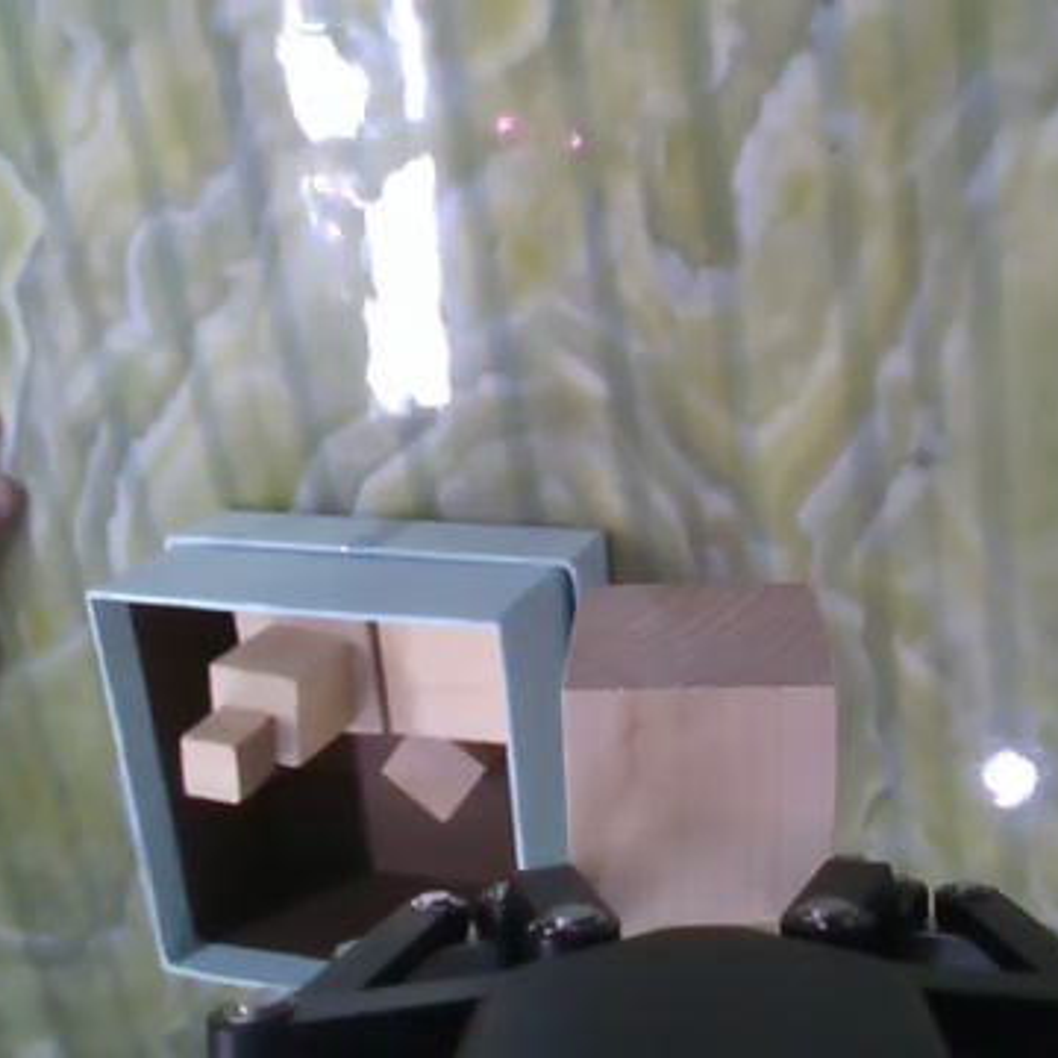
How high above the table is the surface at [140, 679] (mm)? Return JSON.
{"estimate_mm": 64}
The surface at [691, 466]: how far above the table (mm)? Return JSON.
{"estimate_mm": 0}
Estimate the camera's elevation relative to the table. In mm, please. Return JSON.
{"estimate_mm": 397}
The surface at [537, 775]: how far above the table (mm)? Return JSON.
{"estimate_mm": 64}
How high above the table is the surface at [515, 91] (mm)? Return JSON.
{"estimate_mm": 0}
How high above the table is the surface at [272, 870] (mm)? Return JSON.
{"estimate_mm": 22}
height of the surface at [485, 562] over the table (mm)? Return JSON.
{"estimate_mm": 31}
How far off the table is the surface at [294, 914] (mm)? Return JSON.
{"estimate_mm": 44}
